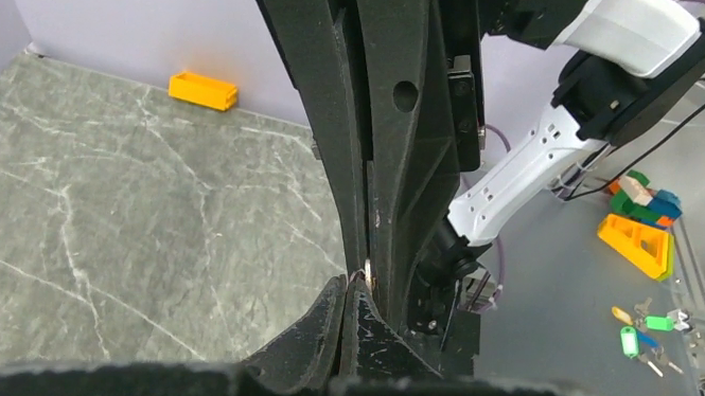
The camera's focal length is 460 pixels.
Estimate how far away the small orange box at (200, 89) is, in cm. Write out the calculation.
Physical span ≈ 11.6 cm
Endpoints: (169, 81), (237, 99)
Apparent span = √((237 - 169)² + (99 - 81)²) = 70 px
Depth = focal length × physical span / apparent span = 460 × 11.6 / 70 = 76.2 cm
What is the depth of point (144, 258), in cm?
63.2
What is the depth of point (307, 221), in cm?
72.7
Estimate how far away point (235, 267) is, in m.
0.657
